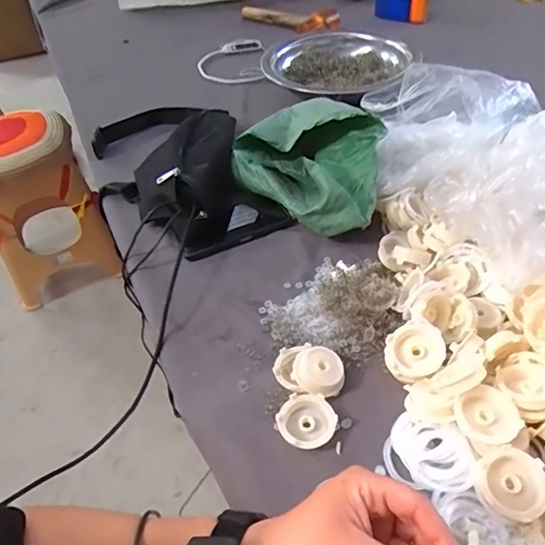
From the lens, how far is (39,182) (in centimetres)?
135.0

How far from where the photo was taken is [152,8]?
1.552 meters

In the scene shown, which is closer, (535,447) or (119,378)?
(535,447)

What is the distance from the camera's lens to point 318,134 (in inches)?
27.26

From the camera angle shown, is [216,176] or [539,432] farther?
[216,176]

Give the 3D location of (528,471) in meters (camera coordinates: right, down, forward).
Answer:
(0.212, 0.164, 0.404)

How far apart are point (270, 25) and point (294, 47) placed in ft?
1.067

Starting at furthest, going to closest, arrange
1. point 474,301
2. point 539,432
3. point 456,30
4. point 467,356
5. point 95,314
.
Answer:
point 95,314, point 456,30, point 474,301, point 467,356, point 539,432

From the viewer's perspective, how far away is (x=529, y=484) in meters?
0.400

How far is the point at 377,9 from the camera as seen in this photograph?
130.9cm

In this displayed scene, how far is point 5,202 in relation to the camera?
1358mm

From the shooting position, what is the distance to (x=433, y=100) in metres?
0.782

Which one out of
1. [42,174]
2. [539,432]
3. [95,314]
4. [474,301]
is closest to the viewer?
[539,432]

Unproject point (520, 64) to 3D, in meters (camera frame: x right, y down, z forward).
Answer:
(0.545, -0.458, 1.072)

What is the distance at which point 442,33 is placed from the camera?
121.2 cm

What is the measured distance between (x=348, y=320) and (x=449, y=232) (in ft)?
0.554

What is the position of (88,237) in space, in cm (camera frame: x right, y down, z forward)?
(-59.4, -11.4, 157.2)

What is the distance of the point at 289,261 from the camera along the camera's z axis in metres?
0.656

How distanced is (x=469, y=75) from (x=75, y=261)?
1.330m

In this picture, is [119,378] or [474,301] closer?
[474,301]

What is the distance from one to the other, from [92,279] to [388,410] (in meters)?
1.399

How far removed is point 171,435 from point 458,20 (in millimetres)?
1269

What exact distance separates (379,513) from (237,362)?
0.270 meters
